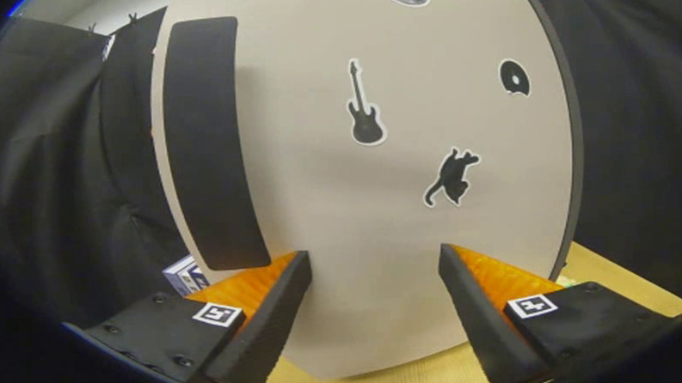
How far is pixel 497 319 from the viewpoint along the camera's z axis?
0.248 feet

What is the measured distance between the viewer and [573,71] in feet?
2.064

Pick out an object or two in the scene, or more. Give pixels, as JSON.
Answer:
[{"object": "guitar", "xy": [359, 109]}, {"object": "long black handle strip", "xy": [210, 142]}, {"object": "small blue-and-white box", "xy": [184, 276]}, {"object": "disc", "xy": [514, 77]}, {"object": "cabinet door", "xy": [363, 181]}, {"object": "cat", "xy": [452, 176]}]

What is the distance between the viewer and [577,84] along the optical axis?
0.638 metres

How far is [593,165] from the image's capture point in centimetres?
69.2

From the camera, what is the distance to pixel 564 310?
6.2 cm

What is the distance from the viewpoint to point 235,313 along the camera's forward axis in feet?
0.274

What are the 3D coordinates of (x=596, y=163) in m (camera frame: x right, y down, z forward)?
(0.896, -0.076, 0.687)

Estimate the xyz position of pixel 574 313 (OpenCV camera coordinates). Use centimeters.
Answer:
(7.2, 4.9, 5.9)

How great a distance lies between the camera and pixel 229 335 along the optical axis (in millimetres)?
72

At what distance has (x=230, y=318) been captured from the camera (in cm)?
8.0
